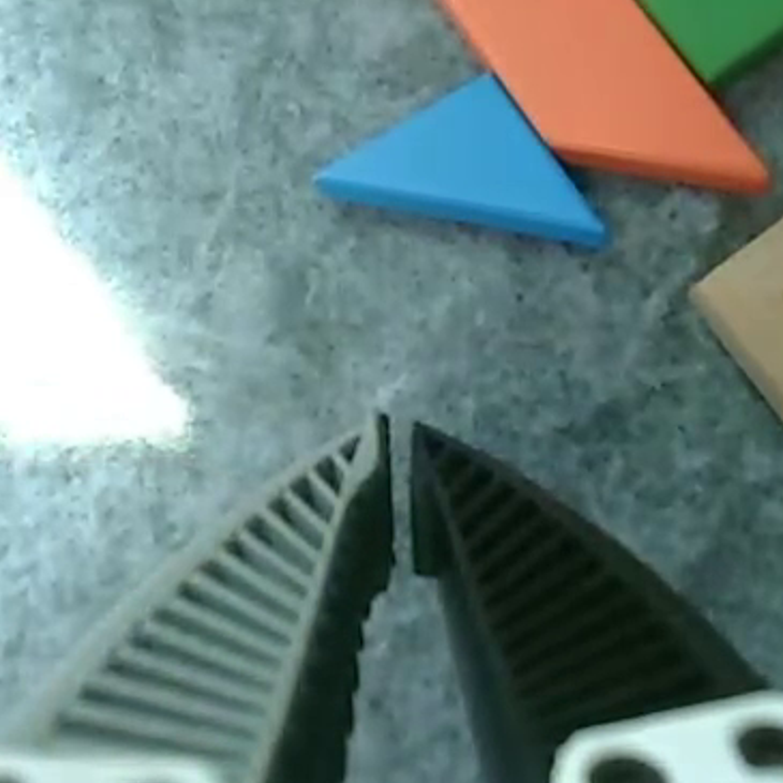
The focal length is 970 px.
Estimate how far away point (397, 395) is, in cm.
14.0
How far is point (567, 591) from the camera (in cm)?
9.4
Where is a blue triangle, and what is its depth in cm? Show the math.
Location: (466, 168)
Edges: (458, 221), (485, 75)
Apparent size = sqrt((485 - 458)^2 + (221 - 75)^2) = 148 px
Real size ≈ 2.2 cm
Depth = focal length * real size / apparent size = 970 * 2.2 / 148 = 14.4 cm
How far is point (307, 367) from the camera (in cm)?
14.1
